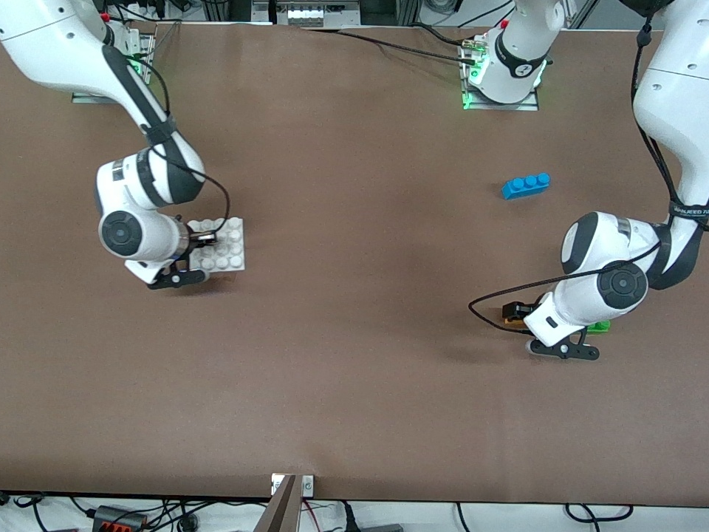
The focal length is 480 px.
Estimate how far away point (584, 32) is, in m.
1.339
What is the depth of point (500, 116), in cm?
124.7
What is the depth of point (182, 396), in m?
1.024
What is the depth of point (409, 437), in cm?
99.5
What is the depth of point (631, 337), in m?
1.062
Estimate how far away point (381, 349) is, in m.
1.055
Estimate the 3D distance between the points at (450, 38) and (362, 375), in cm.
92.7
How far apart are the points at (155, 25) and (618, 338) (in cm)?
141.3
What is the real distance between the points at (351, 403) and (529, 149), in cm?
77.2
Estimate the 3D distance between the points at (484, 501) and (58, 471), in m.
0.856
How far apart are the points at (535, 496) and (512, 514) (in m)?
0.060
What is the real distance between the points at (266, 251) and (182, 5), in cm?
170.0
